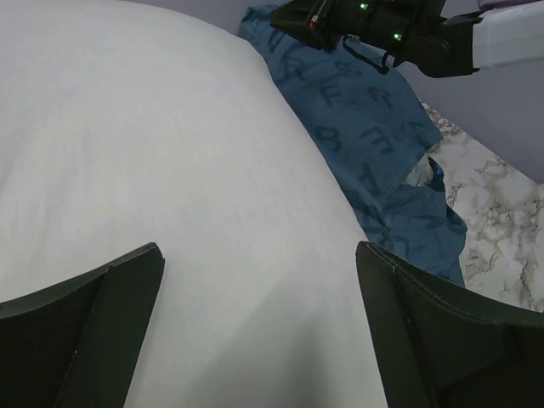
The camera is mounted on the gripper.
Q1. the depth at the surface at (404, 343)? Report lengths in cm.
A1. 9.8

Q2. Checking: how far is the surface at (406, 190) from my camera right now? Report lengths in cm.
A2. 50.9

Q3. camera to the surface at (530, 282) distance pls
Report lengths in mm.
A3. 518

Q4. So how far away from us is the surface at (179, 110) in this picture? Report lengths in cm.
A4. 21.8

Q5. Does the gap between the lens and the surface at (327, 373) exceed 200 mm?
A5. No.

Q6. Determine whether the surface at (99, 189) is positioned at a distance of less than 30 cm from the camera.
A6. Yes.

